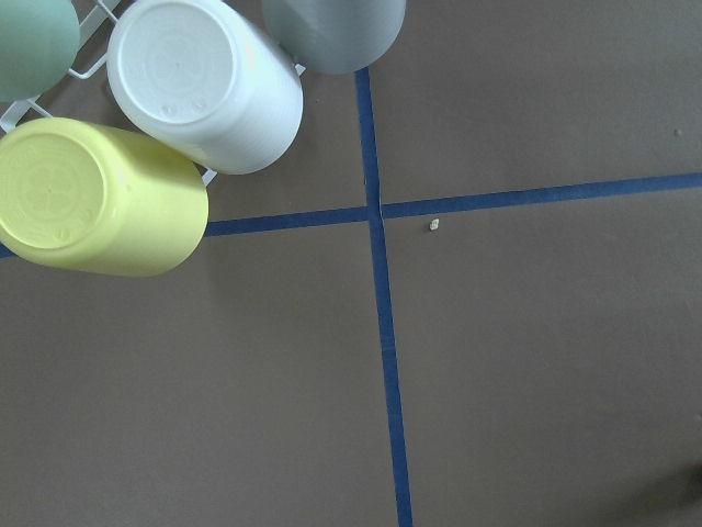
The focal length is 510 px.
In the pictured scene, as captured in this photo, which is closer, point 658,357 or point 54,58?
point 54,58

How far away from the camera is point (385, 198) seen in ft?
1.125

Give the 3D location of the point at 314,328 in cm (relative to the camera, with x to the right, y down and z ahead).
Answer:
(-2.5, 4.2, 34.7)

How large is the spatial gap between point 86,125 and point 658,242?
0.340 metres

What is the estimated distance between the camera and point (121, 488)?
353 millimetres

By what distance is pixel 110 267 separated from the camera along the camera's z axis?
215 millimetres

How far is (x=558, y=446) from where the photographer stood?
13.57 inches

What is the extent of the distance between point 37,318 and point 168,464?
0.443 feet

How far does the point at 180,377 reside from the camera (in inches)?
13.77

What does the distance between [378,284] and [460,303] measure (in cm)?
5.6

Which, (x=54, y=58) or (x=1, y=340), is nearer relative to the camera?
(x=54, y=58)

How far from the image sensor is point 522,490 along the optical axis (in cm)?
34.6

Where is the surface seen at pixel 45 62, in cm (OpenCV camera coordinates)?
(-15.8, -10.5, 26.2)

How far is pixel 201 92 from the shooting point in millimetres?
191

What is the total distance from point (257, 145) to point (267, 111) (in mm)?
20

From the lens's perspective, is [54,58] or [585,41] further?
[585,41]

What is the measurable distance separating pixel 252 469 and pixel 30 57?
0.279 metres

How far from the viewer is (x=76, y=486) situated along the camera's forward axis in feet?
1.161

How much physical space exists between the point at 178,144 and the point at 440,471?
10.64 inches

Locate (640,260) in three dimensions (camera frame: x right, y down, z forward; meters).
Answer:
(0.192, -0.004, 0.340)

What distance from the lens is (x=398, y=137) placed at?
341 mm
